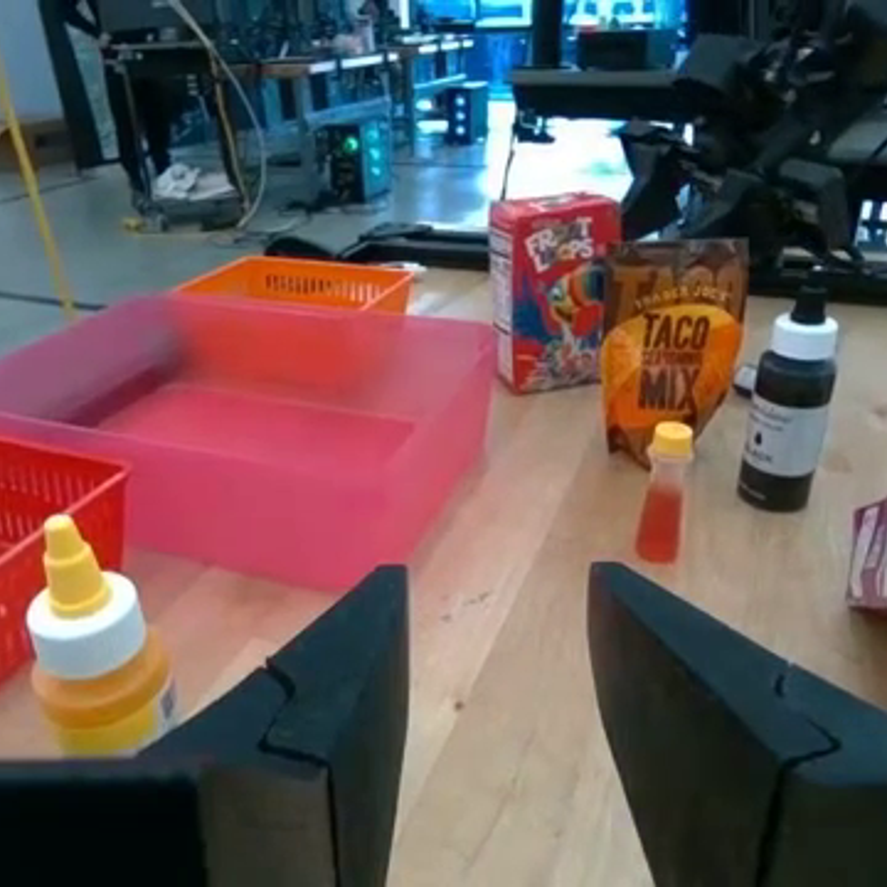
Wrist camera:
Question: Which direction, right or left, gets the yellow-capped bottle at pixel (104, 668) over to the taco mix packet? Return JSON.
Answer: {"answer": "right"}

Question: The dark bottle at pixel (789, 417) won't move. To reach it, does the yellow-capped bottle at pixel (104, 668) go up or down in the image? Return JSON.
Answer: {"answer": "up"}

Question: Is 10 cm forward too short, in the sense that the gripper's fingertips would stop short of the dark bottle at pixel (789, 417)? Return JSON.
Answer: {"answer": true}

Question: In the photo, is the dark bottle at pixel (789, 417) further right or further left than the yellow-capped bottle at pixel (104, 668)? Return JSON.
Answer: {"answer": "right"}

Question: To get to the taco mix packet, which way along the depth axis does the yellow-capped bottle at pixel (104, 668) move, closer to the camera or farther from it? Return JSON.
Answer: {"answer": "farther"}

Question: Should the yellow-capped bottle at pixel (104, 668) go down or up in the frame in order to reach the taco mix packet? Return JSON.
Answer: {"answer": "up"}

